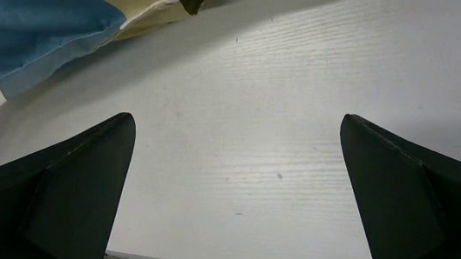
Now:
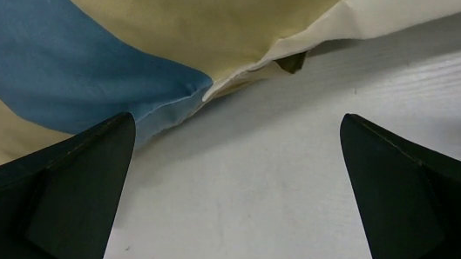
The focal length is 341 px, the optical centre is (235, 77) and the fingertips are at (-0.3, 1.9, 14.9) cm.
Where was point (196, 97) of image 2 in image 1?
[109, 31]
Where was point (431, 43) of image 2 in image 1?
[286, 5]
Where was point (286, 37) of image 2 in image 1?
out of view
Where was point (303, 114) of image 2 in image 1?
[197, 58]
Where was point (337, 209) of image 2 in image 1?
[223, 139]
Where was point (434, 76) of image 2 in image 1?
[287, 28]
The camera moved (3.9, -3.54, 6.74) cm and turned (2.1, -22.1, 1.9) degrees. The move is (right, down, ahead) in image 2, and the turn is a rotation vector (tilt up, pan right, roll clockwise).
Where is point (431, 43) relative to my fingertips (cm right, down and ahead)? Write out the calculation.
In image 1: (286, 5)
Lens distortion: small
With the camera's turn undone = (286, 5) rotated by (-2.1, 22.1, -1.9) degrees = (433, 4)
Shift in y = 4 - 43 = -39 px
Pixels from centre = 4 - 77 = -73 px
Depth = (focal length * move down - pixels from centre * move ahead) / shift = (341 * (-3.54) - (-73) * 6.74) / (-39) = (-1207.14 - (-492.02)) / (-39) = -715.12 / (-39) = 18.3 cm
Right of the camera ≈ 10.7 cm
Down from the camera ≈ -1.9 cm
From the fingertips = (right, down, depth) - fingertips = (10.7, -1.9, 18.3) - (-0.3, 1.9, 14.9) = (11.0, -3.8, 3.4) cm
Is that point where the fingertips would close? no
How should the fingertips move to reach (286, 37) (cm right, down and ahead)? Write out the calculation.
In image 1: out of view, so can't triangulate
Depth by eye ≈ 18.7 cm
Right of the camera = (x - centre x) * depth / focal length = (286 - 235) * 18.7 / 341 = 2.8 cm
Down from the camera = (y - centre y) * depth / focal length = (37 - 77) * 18.7 / 341 = -2.2 cm
From the fingertips = (right, down, depth) - fingertips = (2.8, -2.2, 18.7) - (-0.3, 1.9, 14.9) = (3.1, -4.1, 3.8) cm
Is that point where the fingertips would close? no
